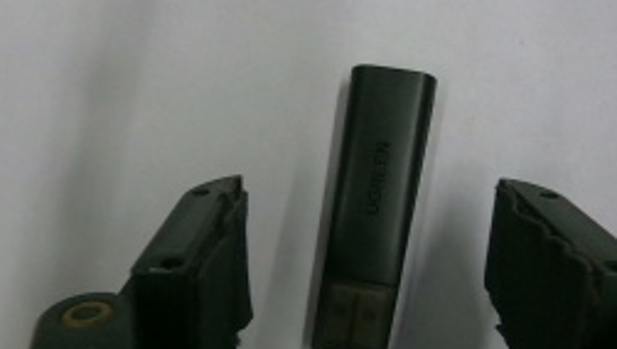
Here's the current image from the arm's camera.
camera range to the surface at (170,11): 13.0 cm
farther one between the surface at (99,315) and the surface at (377,92): the surface at (377,92)
Euclidean distance the surface at (99,315) to the surface at (175,254): 1.2 cm
further back: the surface at (119,234) or the surface at (175,254): the surface at (119,234)
the surface at (613,148) depth from viewpoint: 11.5 cm
the surface at (517,25) depth from viewpoint: 12.1 cm
distance from the surface at (517,25) to the surface at (170,11): 8.1 cm
